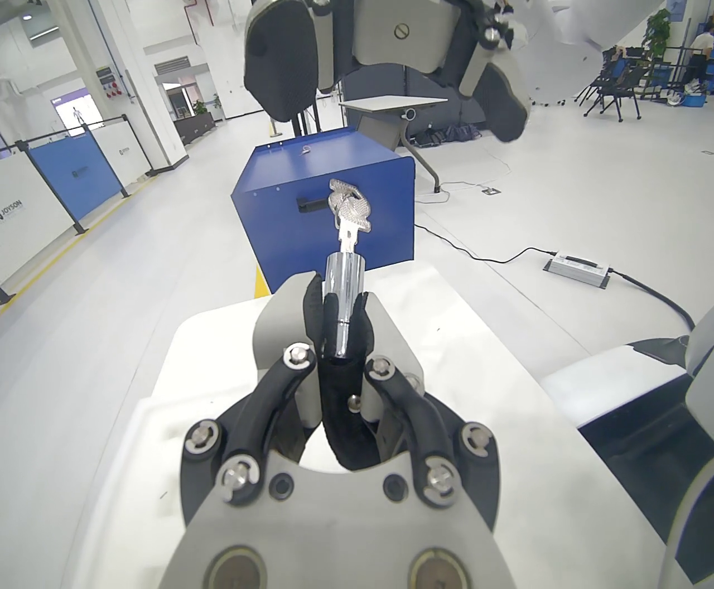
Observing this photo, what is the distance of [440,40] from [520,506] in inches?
16.13

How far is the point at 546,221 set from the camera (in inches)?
71.05

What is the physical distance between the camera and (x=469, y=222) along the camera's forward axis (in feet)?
6.433

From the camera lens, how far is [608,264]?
1392 millimetres

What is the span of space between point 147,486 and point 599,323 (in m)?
1.609

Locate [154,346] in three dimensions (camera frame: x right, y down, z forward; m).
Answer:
(-1.060, 0.265, 1.479)

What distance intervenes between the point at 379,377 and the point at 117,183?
5871mm

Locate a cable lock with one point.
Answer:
(342, 302)

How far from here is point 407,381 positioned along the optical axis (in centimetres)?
8.5

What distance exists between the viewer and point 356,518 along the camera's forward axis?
0.175ft

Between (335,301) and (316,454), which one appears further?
(316,454)

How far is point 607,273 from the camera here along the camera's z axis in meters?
1.256

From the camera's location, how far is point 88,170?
11.795 ft

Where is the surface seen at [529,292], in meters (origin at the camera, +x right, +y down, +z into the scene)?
(0.963, -0.035, 1.337)

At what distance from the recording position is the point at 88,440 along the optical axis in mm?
1093

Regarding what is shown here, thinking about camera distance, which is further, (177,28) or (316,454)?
(177,28)

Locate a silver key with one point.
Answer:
(350, 212)

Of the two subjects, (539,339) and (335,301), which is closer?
(335,301)

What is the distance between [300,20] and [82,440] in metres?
1.682
